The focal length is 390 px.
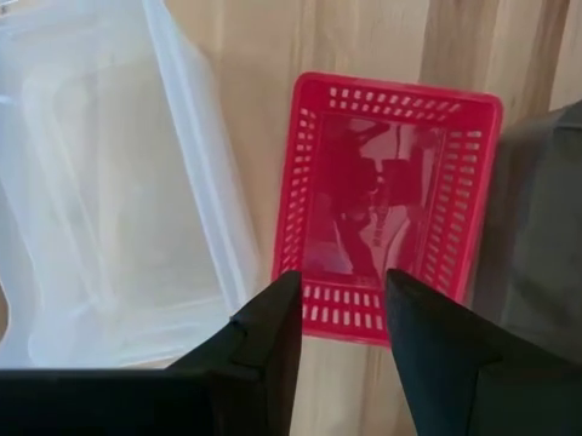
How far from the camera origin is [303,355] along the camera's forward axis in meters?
0.306

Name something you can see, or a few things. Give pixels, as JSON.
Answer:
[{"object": "clear basket", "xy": [80, 193]}, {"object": "red mesh basket", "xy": [388, 230]}]

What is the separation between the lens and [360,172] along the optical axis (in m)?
0.274

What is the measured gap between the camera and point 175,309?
310 mm

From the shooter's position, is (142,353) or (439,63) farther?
(142,353)

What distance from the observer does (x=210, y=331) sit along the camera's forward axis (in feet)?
1.018

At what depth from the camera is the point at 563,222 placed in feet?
0.868

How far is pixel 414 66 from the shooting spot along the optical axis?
0.843ft

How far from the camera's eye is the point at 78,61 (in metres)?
0.281

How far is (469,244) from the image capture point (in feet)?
0.717

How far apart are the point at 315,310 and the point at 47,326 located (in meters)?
0.222

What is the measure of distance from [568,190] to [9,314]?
43.6cm

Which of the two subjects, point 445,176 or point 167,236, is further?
point 167,236

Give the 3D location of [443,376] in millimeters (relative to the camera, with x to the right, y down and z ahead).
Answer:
(27, 29, 69)

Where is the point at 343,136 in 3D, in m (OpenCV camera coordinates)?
(0.037, -0.056, 0.270)

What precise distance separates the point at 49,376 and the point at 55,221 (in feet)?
1.026

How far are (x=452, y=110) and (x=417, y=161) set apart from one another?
49 millimetres
